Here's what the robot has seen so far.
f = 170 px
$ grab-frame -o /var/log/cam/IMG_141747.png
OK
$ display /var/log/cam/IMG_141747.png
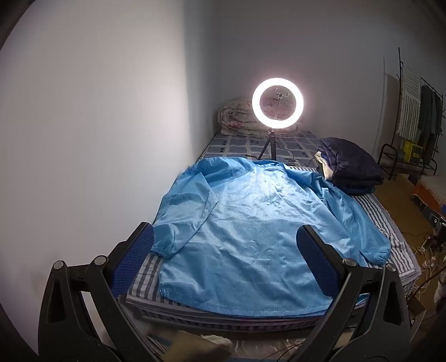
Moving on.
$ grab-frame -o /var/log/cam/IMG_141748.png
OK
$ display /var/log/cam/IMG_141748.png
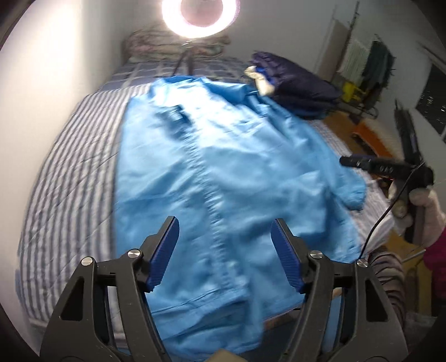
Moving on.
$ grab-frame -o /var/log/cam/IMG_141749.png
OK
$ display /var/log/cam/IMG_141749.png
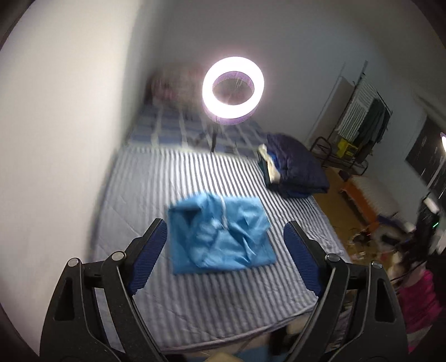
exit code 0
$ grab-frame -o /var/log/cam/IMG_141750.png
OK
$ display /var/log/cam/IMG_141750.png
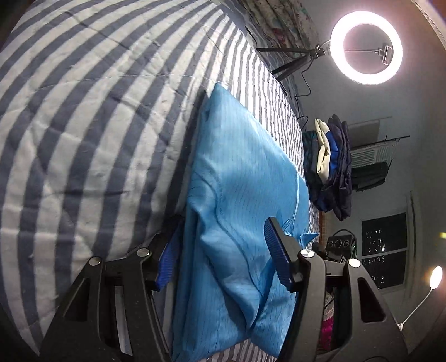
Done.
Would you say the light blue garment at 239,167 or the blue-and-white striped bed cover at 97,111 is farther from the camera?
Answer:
the light blue garment
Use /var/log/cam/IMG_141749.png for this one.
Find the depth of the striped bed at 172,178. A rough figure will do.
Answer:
approx. 26 inches
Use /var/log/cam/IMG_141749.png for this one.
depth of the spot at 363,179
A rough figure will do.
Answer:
approx. 67 inches
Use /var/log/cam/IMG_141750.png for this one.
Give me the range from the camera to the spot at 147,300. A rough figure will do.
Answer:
approx. 2 inches
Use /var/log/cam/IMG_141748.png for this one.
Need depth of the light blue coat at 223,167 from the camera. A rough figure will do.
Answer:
approx. 13 inches
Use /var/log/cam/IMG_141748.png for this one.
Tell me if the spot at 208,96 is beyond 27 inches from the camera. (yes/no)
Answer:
no
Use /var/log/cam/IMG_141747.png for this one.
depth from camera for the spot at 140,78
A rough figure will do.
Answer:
approx. 17 inches
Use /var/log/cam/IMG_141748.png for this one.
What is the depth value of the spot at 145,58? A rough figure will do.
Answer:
approx. 36 inches
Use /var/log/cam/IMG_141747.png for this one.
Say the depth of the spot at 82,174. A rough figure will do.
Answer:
approx. 11 inches
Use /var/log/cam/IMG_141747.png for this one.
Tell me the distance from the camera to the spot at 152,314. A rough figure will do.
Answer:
approx. 13 inches
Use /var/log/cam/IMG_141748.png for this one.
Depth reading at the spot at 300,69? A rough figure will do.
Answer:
approx. 22 inches
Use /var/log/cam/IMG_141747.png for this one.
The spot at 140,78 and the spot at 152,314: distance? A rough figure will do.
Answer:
approx. 27 inches
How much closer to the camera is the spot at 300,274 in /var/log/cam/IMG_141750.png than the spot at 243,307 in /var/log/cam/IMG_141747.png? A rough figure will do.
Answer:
9 inches
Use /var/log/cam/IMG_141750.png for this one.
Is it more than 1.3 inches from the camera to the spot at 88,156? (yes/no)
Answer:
yes
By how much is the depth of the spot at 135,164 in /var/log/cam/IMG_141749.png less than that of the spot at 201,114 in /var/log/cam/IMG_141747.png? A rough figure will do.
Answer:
18 inches
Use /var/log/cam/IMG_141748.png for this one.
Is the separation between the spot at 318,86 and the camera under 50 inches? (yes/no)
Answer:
yes
